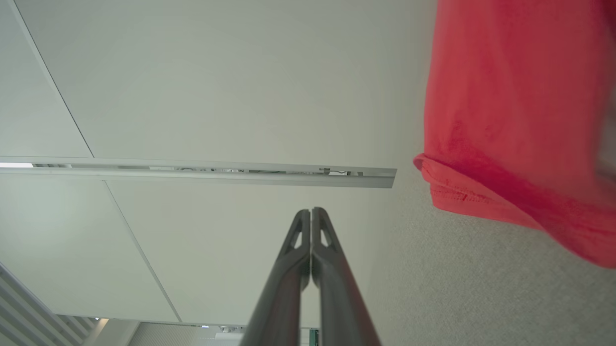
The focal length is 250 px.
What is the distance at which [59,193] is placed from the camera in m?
0.830

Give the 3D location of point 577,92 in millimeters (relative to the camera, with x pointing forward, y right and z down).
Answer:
(97, 110, -33)

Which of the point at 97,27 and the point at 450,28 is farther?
the point at 97,27

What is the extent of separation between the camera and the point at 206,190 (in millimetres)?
845

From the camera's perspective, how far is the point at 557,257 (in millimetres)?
140

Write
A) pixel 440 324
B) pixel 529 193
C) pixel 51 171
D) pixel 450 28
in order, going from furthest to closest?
pixel 51 171 → pixel 440 324 → pixel 450 28 → pixel 529 193

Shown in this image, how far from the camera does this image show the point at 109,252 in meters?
0.997

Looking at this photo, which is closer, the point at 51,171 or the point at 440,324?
the point at 440,324

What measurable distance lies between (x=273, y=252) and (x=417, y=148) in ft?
2.600

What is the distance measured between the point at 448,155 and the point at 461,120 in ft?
0.095

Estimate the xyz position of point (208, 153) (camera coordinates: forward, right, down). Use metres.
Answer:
(0.783, -0.312, -0.060)

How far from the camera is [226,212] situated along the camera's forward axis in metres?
0.892

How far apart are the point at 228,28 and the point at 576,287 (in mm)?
716

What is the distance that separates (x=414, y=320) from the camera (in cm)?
30.9

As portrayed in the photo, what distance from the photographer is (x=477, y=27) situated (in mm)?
152

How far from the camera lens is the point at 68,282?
1044mm

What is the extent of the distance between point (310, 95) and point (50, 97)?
2.432 feet

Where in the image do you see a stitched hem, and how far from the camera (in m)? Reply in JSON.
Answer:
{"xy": [458, 194], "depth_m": 0.191}
